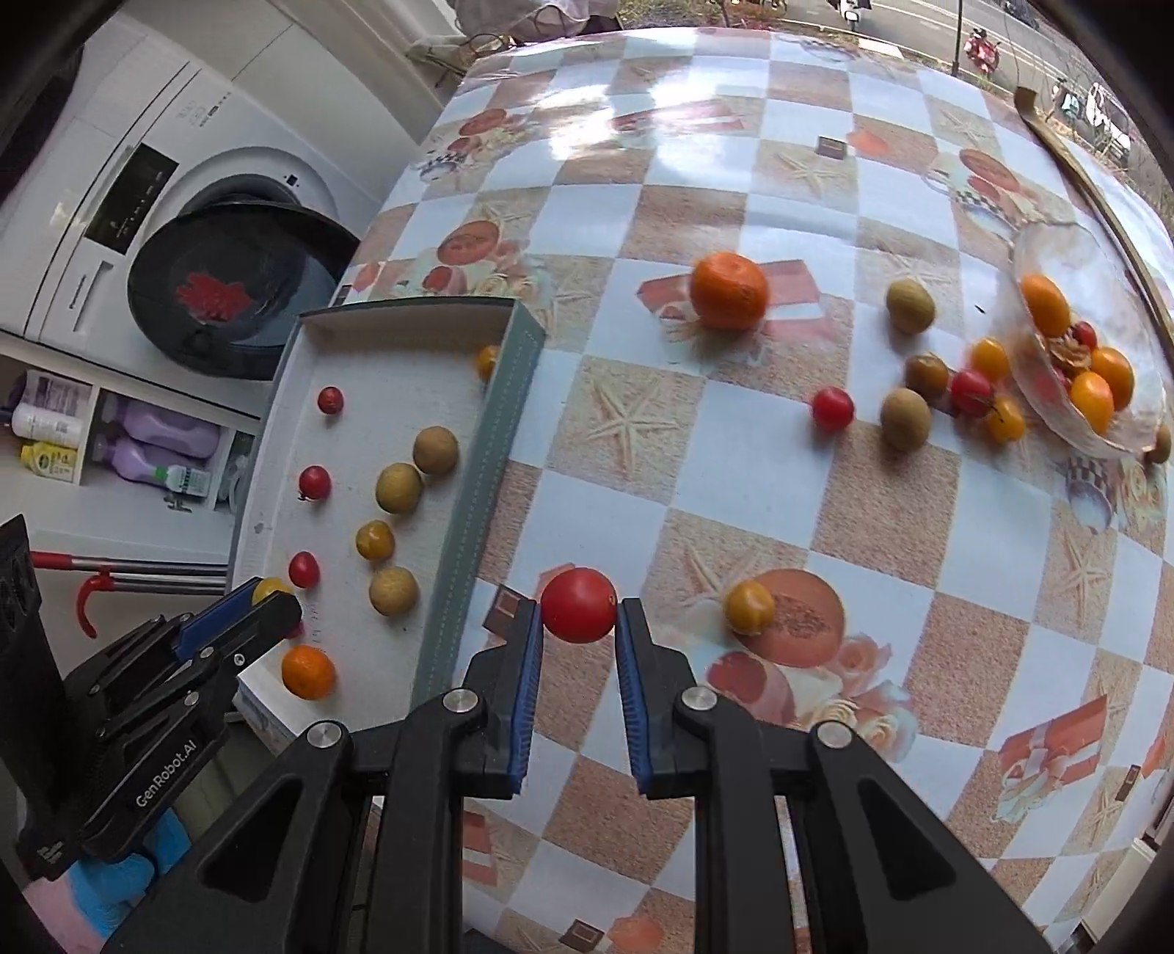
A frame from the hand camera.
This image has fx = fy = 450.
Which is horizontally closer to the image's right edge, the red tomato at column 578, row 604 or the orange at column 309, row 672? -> the red tomato
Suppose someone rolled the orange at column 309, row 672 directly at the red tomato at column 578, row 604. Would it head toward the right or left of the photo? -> right
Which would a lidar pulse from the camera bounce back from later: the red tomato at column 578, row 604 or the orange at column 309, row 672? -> the orange
